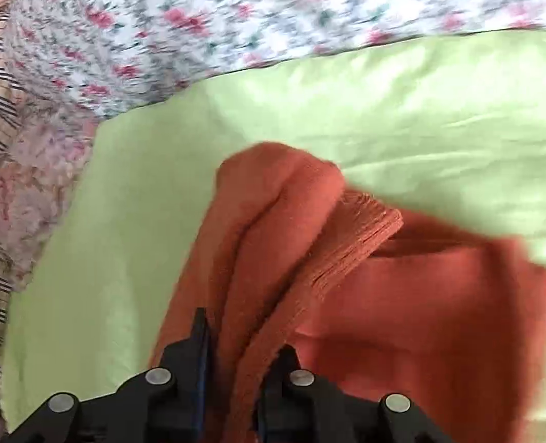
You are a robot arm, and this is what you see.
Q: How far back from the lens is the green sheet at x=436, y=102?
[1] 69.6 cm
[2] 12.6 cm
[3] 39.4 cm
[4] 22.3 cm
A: [4]
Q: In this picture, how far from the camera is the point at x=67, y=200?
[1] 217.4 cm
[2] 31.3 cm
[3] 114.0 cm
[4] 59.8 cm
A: [4]
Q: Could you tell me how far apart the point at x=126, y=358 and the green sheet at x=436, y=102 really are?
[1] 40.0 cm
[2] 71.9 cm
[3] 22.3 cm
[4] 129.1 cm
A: [1]
